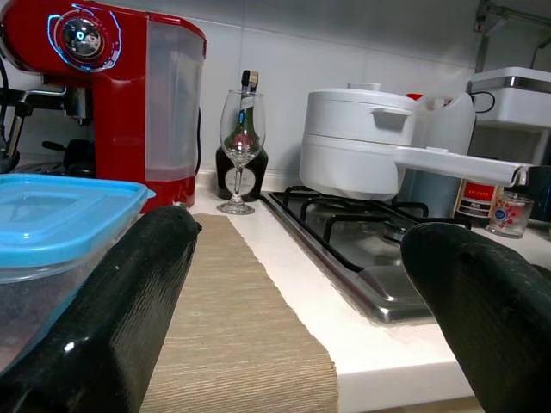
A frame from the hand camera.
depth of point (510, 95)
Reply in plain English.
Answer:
74.8 centimeters from the camera.
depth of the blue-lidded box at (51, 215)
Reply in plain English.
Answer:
21.6 centimeters from the camera.
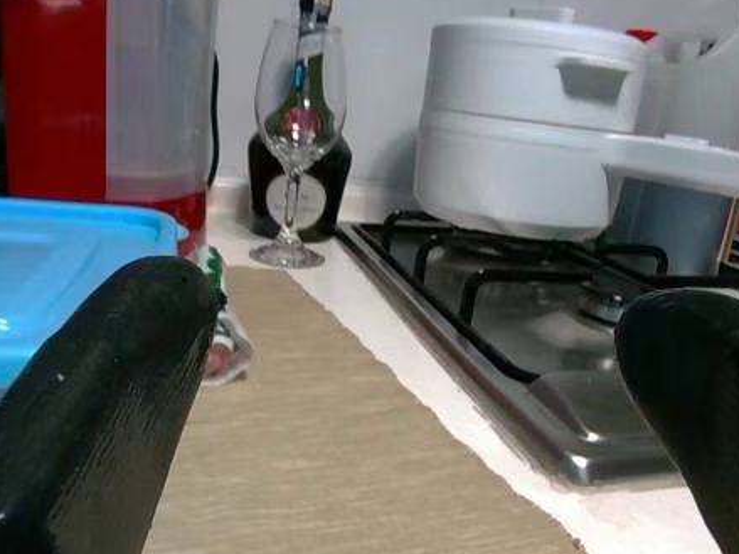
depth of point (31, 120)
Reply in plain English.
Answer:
45.9 centimeters from the camera.
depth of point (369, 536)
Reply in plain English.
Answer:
23.2 centimeters from the camera.
